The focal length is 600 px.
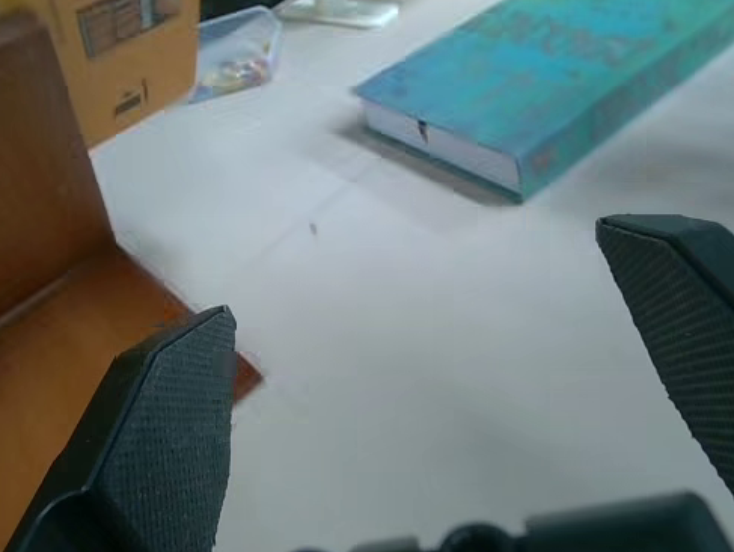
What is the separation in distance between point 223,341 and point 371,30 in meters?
0.480

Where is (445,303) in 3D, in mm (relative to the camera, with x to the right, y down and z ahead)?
(36, 13, 279)

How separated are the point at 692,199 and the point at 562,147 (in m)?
0.071

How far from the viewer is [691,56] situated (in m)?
0.371

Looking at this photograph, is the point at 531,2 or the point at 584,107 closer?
the point at 584,107

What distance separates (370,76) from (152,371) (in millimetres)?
419

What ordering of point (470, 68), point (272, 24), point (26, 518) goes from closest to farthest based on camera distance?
point (26, 518) → point (470, 68) → point (272, 24)

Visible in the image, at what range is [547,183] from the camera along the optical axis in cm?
32.9

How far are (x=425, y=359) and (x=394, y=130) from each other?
18.1cm

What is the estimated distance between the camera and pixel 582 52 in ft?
1.216

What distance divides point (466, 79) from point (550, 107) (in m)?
0.066

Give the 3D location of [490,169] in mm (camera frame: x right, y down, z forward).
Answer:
(69, -59, 331)

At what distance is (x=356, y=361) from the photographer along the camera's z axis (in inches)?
10.29

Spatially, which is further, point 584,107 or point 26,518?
point 584,107

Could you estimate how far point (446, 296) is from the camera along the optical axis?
0.283m

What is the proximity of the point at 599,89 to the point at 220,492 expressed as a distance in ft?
1.055

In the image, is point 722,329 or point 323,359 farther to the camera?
point 323,359

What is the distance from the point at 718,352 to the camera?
7.2cm

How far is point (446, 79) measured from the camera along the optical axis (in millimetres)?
381

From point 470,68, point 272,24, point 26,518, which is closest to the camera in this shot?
point 26,518

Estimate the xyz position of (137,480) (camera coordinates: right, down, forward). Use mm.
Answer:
(-27, 24, 70)

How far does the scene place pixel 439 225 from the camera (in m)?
0.319

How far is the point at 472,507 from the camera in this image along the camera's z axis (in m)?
0.210
